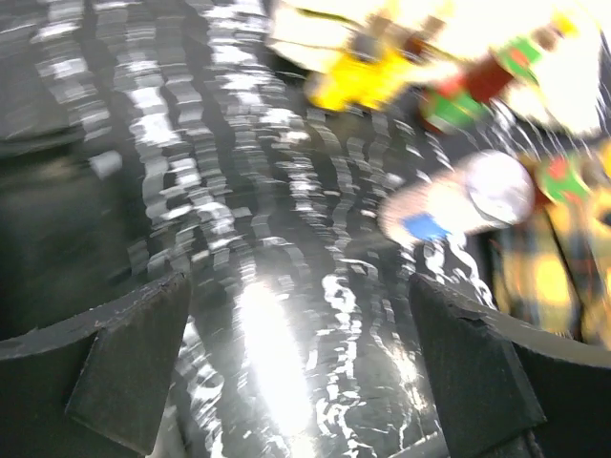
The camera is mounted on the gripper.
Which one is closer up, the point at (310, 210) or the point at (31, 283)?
point at (31, 283)
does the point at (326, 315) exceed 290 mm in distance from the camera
yes
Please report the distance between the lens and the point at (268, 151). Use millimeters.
397
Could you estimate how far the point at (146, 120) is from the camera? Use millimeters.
364
